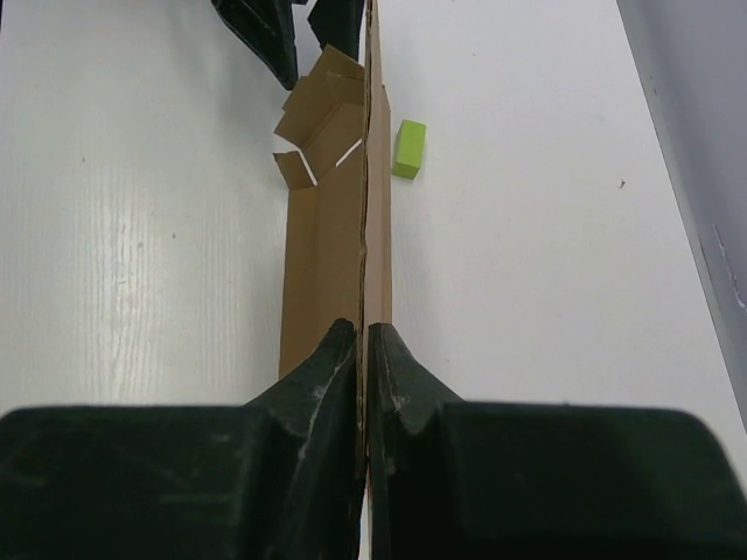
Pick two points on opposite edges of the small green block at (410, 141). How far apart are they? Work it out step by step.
Physical span ≈ 5.6 cm
Opposite edges: (405, 178), (413, 121)
Span in the image = √((413 − 405)² + (178 − 121)²) = 58 px
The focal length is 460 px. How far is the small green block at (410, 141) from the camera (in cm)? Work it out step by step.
Depth = focal length × physical span / span in the image = 460 × 5.6 / 58 = 44.4 cm
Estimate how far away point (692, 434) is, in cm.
3.4
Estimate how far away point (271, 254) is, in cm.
41.3
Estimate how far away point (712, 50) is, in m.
0.53
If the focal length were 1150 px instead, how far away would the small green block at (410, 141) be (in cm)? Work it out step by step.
Depth = focal length × physical span / span in the image = 1150 × 5.6 / 58 = 111.0 cm
